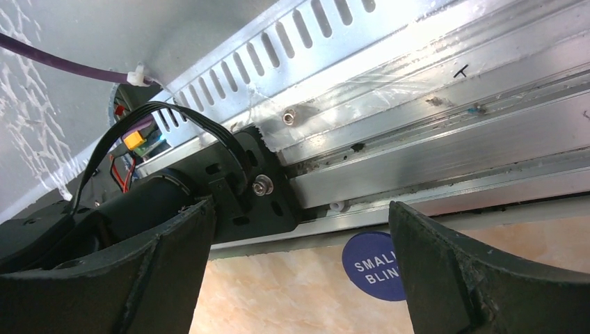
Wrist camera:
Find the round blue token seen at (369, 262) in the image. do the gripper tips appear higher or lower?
The gripper tips are higher in the image.
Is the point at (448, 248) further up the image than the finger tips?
No.
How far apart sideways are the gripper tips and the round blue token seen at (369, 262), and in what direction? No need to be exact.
About 4 centimetres to the right, I think.
